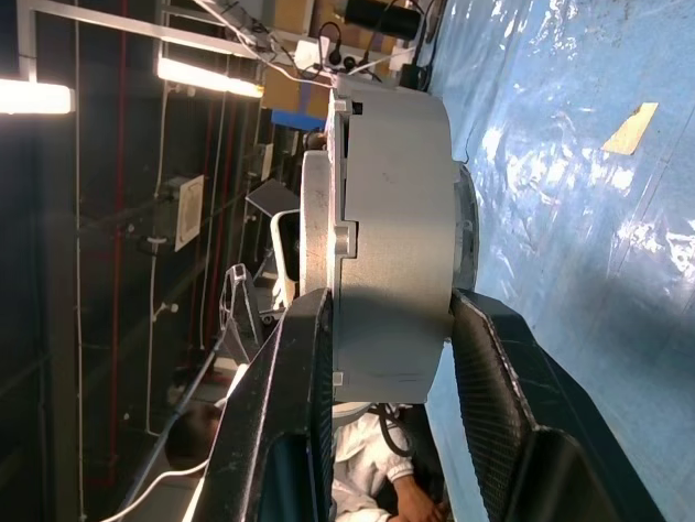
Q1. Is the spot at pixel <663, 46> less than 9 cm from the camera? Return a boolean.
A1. False

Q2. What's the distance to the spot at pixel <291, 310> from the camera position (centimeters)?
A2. Approximately 8.5 cm

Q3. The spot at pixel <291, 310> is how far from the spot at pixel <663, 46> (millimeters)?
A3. Approximately 225 mm

